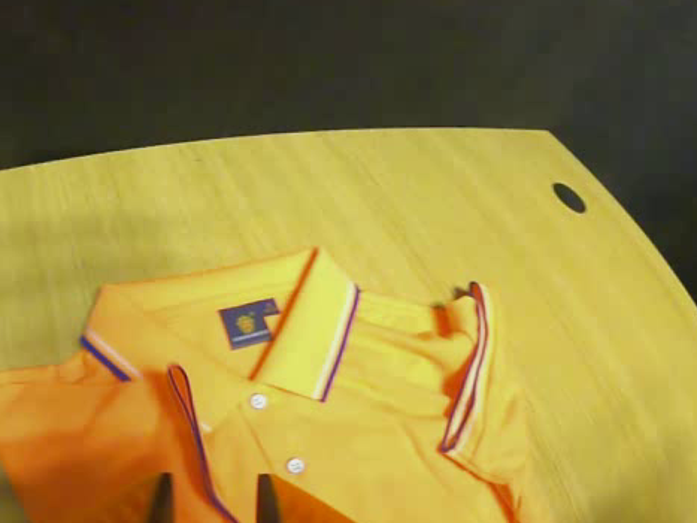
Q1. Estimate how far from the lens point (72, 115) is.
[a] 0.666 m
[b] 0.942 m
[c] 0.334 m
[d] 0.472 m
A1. c

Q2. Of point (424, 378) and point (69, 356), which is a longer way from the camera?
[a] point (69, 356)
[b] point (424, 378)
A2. b

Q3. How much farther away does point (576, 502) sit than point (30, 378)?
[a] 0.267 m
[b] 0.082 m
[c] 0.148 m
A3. b

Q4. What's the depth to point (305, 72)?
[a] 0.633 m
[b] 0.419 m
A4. b

